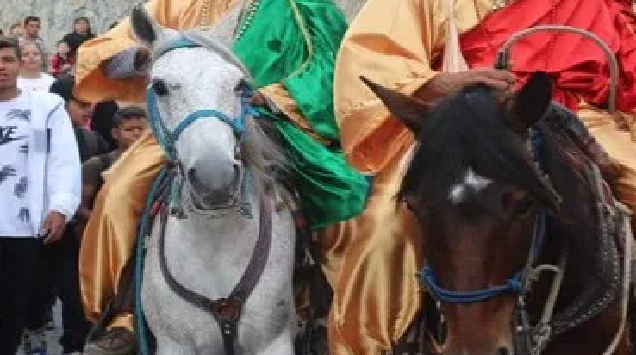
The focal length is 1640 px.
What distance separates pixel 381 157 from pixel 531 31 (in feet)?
2.11

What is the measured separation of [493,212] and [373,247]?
3.46ft

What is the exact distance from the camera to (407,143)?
213 inches

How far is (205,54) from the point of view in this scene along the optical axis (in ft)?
20.3

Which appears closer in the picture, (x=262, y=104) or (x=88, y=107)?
(x=262, y=104)

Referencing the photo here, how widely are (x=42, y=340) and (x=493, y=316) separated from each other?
291 inches

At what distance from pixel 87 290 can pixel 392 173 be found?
2163 mm

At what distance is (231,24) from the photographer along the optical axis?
6.83 m

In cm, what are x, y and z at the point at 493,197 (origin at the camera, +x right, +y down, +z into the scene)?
(45, 5, 425)

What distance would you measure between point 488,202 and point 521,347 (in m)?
0.41

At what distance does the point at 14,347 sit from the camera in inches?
373

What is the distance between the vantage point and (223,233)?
6.44 metres

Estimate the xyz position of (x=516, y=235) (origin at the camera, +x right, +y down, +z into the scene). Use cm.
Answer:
(52, 15, 431)

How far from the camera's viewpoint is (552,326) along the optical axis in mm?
4801

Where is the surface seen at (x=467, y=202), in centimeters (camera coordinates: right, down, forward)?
(39, 6, 424)

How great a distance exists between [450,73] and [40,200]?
476 cm

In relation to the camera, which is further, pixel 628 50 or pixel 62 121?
pixel 62 121

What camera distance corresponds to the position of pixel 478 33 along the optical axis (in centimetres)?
559

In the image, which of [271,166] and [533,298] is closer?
[533,298]

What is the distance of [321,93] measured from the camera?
699 centimetres

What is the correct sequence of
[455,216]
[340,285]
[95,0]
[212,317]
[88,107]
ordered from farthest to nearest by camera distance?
[95,0], [88,107], [212,317], [340,285], [455,216]

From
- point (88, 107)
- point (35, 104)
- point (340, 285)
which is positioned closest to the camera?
point (340, 285)

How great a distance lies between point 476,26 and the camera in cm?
557
